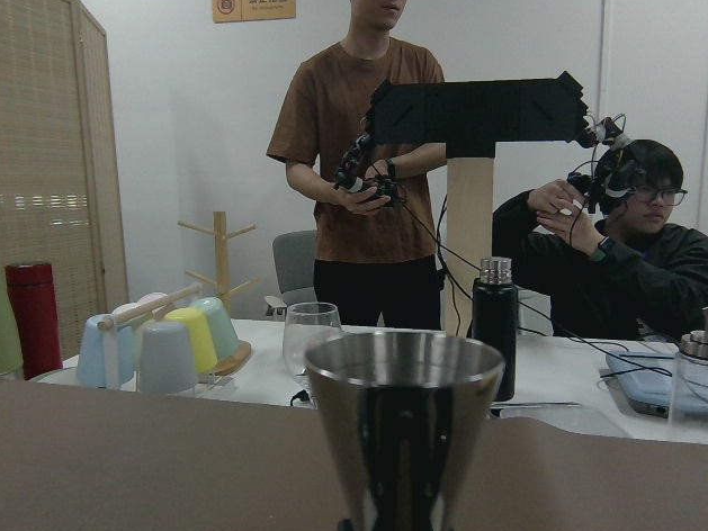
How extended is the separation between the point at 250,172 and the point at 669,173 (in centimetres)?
182.2

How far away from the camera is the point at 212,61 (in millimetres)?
2483

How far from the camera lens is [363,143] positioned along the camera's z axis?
1.194 metres

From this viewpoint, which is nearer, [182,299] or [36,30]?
[182,299]

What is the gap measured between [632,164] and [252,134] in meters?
1.836

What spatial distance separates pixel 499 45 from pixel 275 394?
6.751 feet

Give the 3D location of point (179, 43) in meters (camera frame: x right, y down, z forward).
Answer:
(-0.825, -1.052, 2.484)

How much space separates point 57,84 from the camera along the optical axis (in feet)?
5.464

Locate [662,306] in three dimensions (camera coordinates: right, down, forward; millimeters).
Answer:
(678, 90, 1144)

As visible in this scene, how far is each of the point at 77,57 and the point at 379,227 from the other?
1170mm

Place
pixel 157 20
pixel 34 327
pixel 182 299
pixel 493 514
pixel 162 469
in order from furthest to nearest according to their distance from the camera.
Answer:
pixel 157 20
pixel 182 299
pixel 34 327
pixel 162 469
pixel 493 514

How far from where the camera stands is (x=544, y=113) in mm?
1028

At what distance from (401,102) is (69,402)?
81.8cm

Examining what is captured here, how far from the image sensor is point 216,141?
2546mm

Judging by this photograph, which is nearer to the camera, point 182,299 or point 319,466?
point 319,466

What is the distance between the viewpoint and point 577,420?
687mm

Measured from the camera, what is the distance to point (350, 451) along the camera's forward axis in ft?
0.391

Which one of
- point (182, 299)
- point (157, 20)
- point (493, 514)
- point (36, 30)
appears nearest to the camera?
point (493, 514)

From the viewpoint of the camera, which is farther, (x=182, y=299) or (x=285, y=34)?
(x=285, y=34)

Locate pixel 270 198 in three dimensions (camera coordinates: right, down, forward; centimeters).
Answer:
(-40.6, -32.7, 255.8)

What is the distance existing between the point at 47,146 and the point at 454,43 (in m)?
1.714

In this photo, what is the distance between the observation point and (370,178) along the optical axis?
137.1 centimetres

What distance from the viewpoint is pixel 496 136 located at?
1057mm
